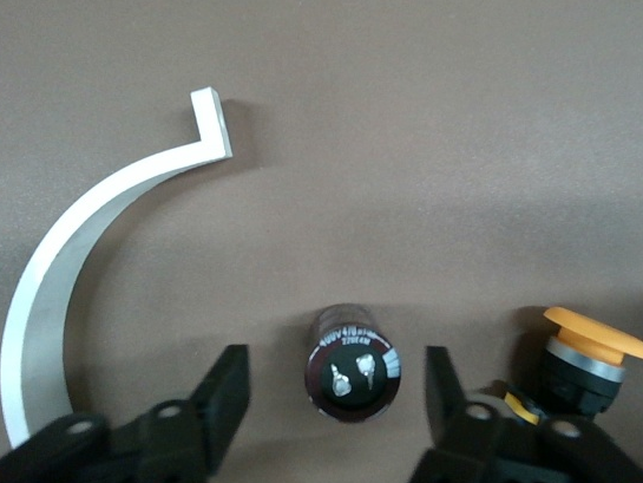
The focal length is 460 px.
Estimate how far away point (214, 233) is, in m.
0.178
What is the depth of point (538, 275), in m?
0.191
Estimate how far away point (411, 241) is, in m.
0.186
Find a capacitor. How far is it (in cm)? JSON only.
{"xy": [352, 376], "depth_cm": 13.7}
